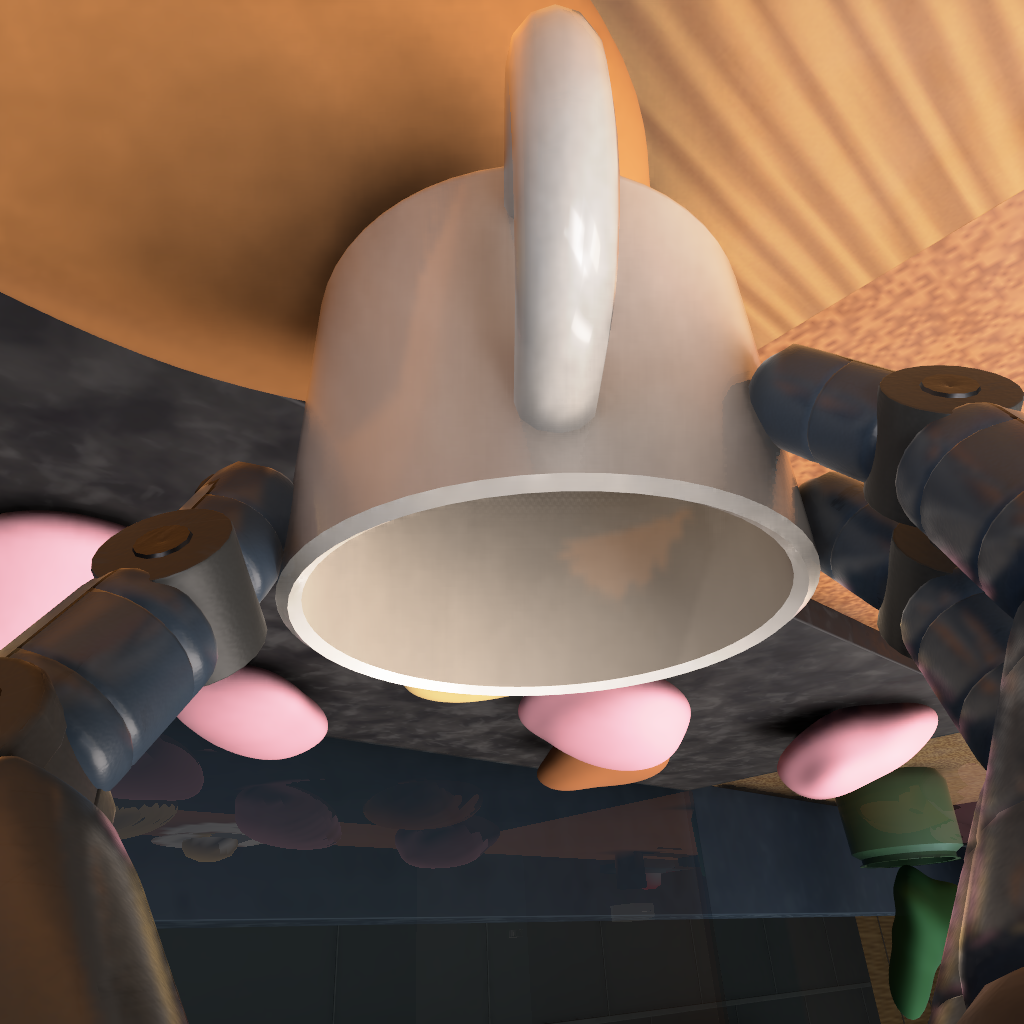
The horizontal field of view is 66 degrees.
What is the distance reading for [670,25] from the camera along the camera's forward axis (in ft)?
0.792

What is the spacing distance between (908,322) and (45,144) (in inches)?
15.20

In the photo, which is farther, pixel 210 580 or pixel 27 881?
pixel 210 580

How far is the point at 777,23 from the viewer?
24.3 centimetres

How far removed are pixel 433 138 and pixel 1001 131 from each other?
9.26 inches

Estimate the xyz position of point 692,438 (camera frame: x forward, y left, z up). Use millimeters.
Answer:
(103, -24, 10)

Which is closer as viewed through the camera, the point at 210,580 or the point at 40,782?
the point at 40,782

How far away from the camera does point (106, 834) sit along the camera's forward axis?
71 millimetres

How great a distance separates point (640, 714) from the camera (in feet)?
2.323

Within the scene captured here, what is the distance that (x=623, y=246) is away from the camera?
120 mm

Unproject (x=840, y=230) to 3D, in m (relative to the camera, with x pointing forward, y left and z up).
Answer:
(0.314, -0.132, 0.113)

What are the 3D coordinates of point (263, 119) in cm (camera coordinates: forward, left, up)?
(13.9, 4.4, 7.0)

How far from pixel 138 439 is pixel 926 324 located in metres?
0.405

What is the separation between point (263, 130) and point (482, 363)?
71 millimetres

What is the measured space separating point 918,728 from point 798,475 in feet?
1.682

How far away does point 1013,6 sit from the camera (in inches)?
9.52

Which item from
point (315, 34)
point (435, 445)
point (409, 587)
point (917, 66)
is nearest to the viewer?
point (435, 445)

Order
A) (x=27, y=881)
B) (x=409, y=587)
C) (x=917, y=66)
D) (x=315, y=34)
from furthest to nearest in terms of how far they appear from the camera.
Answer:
(x=917, y=66), (x=409, y=587), (x=315, y=34), (x=27, y=881)

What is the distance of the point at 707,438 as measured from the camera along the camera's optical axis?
10.5cm

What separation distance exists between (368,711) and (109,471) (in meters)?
0.482

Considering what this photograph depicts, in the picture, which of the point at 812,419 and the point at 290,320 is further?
the point at 290,320

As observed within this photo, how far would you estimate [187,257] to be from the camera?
6.00 inches

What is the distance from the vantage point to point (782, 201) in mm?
301
